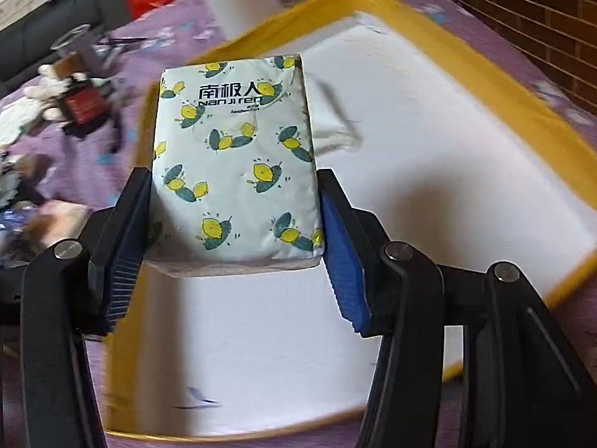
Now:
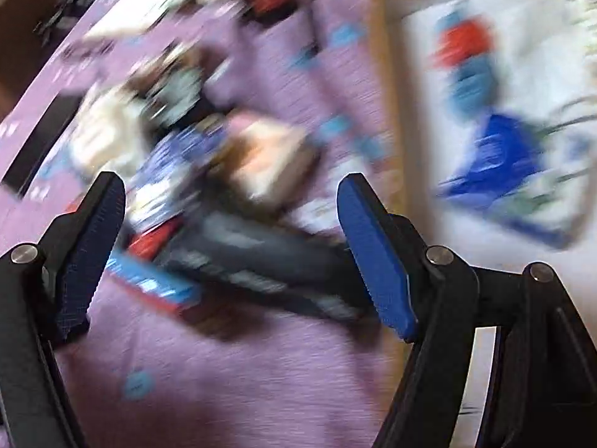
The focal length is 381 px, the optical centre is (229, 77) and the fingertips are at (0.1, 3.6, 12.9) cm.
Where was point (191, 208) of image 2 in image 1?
[7, 263]
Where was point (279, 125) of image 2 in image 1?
[79, 205]
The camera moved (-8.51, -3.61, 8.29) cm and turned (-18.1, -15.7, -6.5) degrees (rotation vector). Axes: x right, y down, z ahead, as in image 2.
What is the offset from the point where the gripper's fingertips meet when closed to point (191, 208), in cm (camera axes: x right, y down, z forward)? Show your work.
Match in image 1: (7, 263)
Lens distortion: too large to triangulate
Depth ≈ 21.0 cm
Right of the camera ≈ -2.2 cm
Down from the camera ≈ 7.5 cm
Offset = (right, down, depth) - fingertips = (-2.2, 7.5, 21.0) - (0.1, 3.6, 12.9) = (-2.3, 3.9, 8.1) cm
Is that point where the fingertips would close? no
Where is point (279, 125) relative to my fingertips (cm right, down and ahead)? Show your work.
Match in image 1: (79, 205)
Lens distortion: too large to triangulate
Depth ≈ 25.4 cm
Right of the camera = (x - centre x) · depth / focal length = (279 - 229) · 25.4 / 381 = 3.3 cm
Down from the camera = (y - centre y) · depth / focal length = (125 - 77) · 25.4 / 381 = 3.2 cm
Offset = (right, down, depth) - fingertips = (3.3, 3.2, 25.4) - (0.1, 3.6, 12.9) = (3.2, -0.4, 12.5) cm
Is that point where the fingertips would close? no
